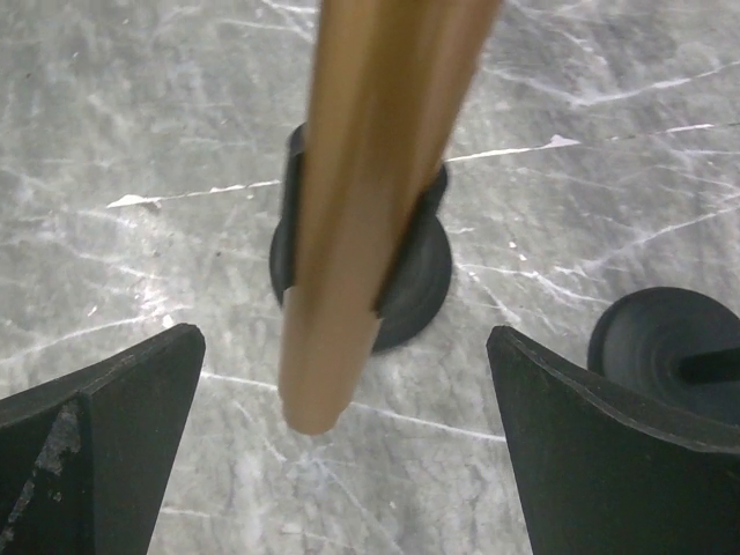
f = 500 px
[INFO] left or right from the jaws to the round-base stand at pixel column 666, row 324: Right
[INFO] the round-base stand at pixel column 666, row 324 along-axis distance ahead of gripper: 9.4 centimeters
